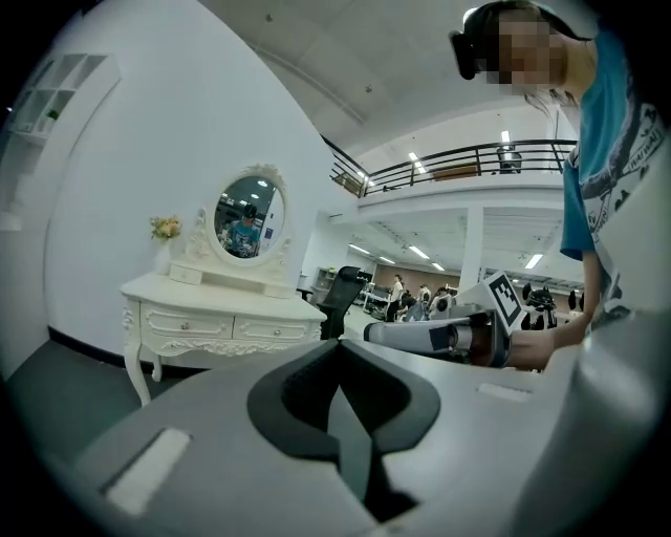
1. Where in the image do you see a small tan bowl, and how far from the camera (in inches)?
I can't tell, because I don't see any small tan bowl.
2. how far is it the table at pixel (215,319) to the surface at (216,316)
around 0.6 inches
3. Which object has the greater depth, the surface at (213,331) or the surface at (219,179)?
the surface at (219,179)
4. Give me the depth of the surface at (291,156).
around 39.7 inches
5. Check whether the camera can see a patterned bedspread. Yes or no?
no
